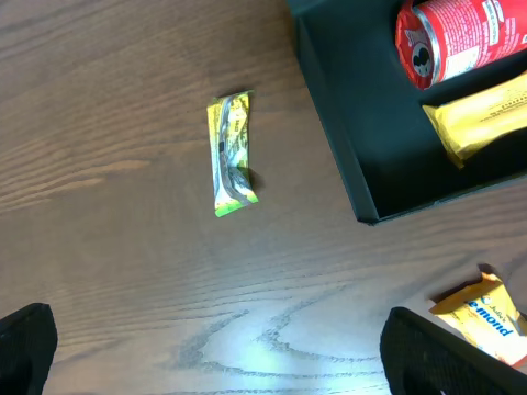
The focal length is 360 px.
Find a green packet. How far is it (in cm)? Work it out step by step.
Location: (228, 109)
Opposite edges: (228, 97), (236, 209)
Size in pixels = √((236 − 228)² + (209 − 97)²) = 112 px
Actual size ≈ 11.1 cm
Distance from the camera = focal length × actual size / size in pixels = 360 × 11.1 / 112 = 35.7 cm
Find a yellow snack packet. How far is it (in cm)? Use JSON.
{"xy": [478, 311], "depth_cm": 29.6}
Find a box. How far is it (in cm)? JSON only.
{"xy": [402, 177], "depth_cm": 33.5}
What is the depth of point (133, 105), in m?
0.409
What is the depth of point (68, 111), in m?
0.430
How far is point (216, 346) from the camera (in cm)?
37.5
